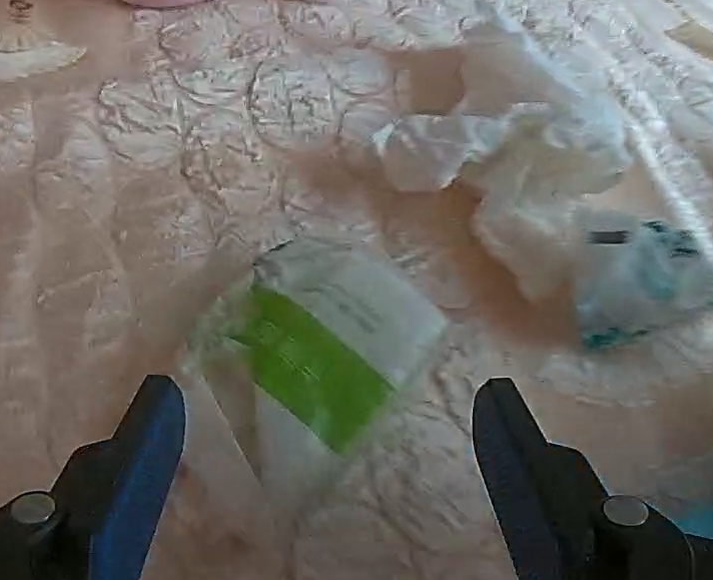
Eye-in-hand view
In this image, the depth of the surface at 118,124 is roughly 20.9 centimetres.
The distance between the camera and the surface at 519,168 comes out to 19.2 centimetres.
The depth of the surface at 40,43 is 22.9 centimetres.
The surface at 40,43 and the surface at 699,125 are 31.4 centimetres apart.
The front-to-back separation from the surface at 519,374 back to the surface at 699,125 is 8.6 centimetres.
The image puts the surface at 193,552 at a depth of 14.0 centimetres.
By my estimate, the surface at 272,499 is 13.5 centimetres from the camera.
